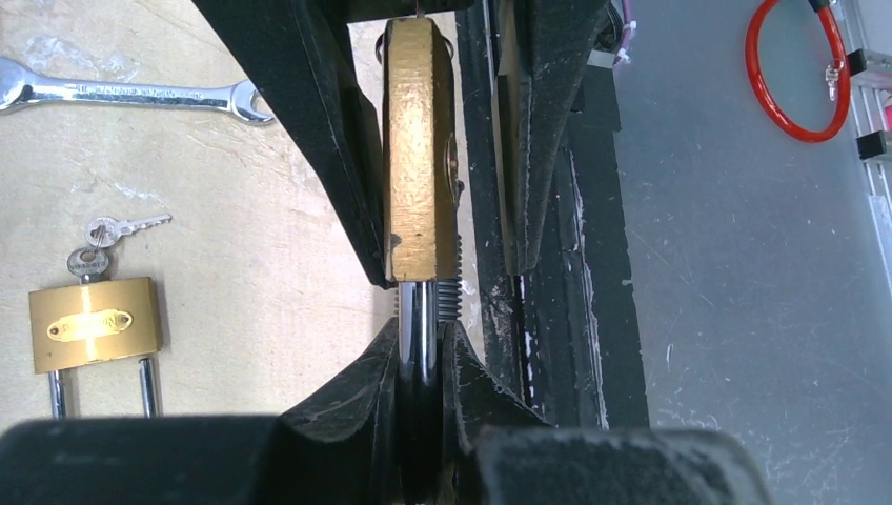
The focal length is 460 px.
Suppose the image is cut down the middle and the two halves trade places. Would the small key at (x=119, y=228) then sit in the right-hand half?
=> yes
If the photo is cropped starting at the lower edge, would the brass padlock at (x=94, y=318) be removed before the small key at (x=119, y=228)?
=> yes
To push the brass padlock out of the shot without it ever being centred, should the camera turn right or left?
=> right
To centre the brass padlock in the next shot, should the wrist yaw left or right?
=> left
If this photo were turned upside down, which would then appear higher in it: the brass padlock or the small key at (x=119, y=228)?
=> the brass padlock
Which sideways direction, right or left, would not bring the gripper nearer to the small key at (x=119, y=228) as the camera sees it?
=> right
